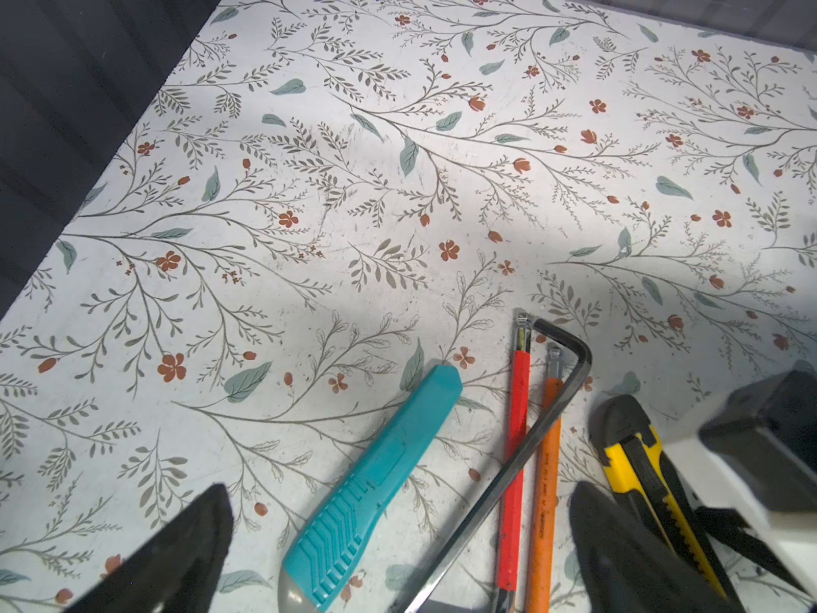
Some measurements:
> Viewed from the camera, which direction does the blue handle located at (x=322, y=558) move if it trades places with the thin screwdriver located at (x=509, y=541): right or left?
Right.
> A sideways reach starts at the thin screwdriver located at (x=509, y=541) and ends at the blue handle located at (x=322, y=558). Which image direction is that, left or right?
Left.
